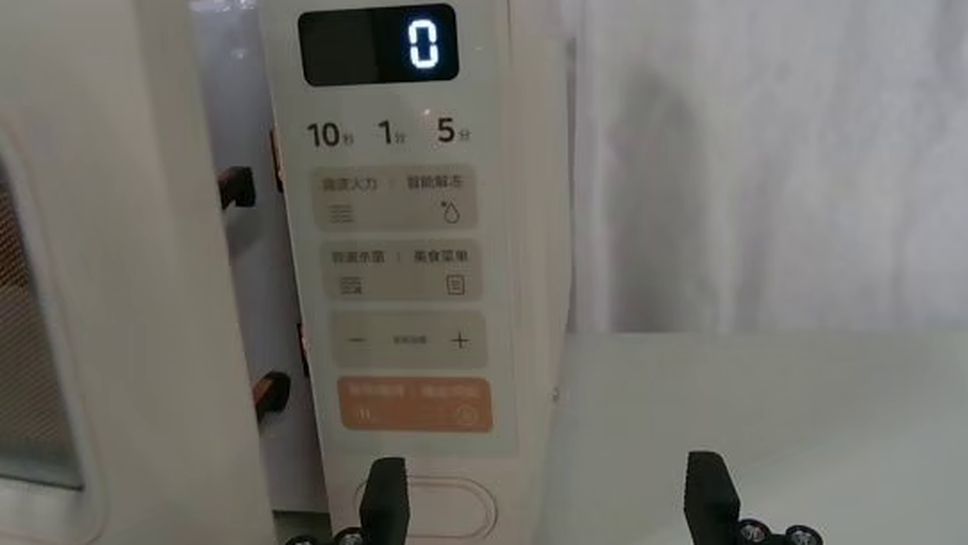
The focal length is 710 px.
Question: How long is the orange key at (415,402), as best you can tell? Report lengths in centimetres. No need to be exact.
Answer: 6 cm

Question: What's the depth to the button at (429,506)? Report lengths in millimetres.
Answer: 274 mm

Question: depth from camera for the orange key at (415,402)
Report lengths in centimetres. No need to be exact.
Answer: 26 cm

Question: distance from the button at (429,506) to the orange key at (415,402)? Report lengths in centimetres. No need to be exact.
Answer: 5 cm

